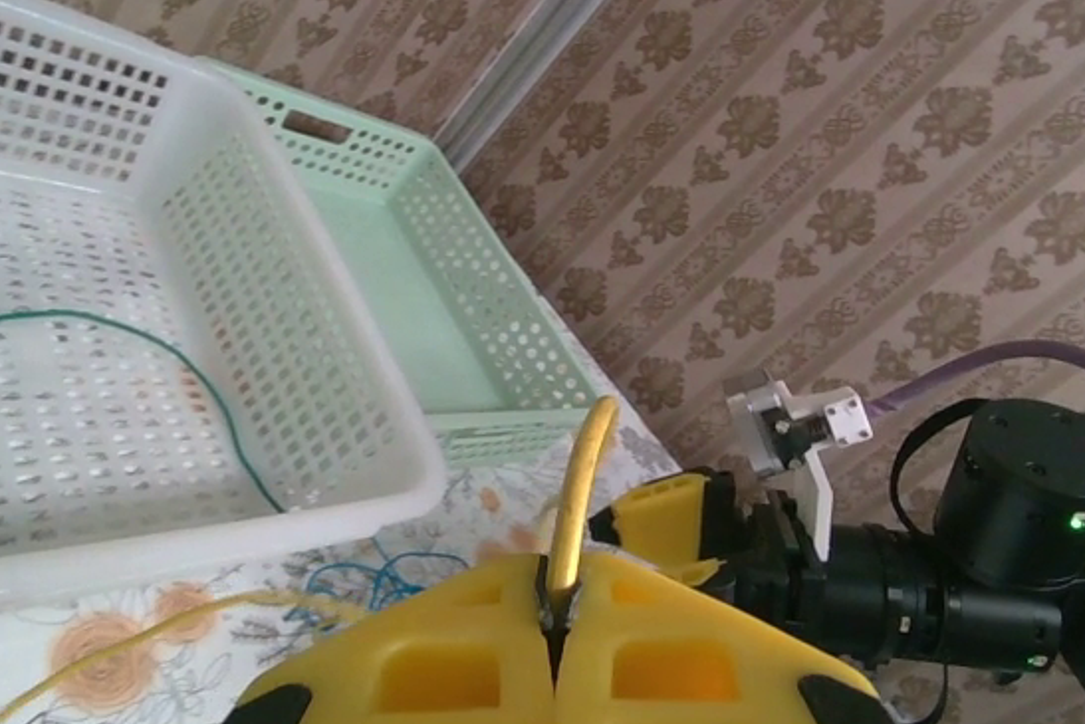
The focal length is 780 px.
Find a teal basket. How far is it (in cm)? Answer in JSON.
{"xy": [488, 367], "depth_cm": 68.7}
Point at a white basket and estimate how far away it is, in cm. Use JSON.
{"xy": [88, 171], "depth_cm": 49.8}
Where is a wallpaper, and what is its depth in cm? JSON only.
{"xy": [845, 141], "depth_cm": 77.9}
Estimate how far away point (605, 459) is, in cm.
73.0
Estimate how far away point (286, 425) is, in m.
0.434
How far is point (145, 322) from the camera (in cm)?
46.1
